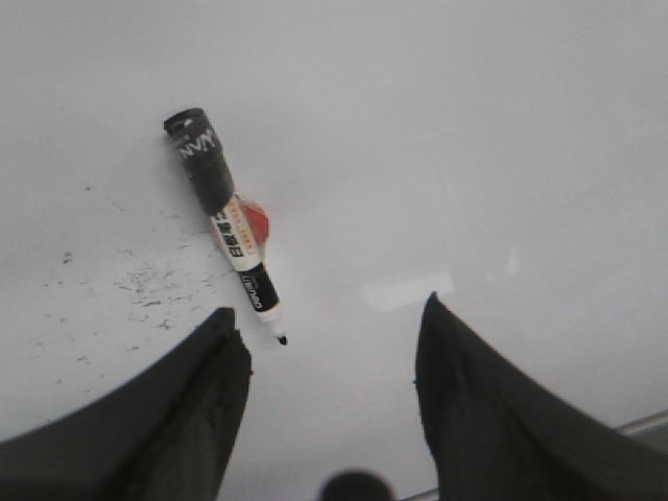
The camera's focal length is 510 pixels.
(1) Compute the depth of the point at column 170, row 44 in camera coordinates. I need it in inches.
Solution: Close to 9.2in.
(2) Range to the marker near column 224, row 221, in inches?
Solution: Around 9.9in.
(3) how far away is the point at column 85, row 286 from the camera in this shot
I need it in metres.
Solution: About 0.281m from the camera.
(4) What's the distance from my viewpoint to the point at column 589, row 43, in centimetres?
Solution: 26.6cm.
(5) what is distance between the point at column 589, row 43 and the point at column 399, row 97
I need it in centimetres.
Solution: The distance is about 10.2cm.
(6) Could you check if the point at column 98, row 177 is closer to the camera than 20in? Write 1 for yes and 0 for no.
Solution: 1
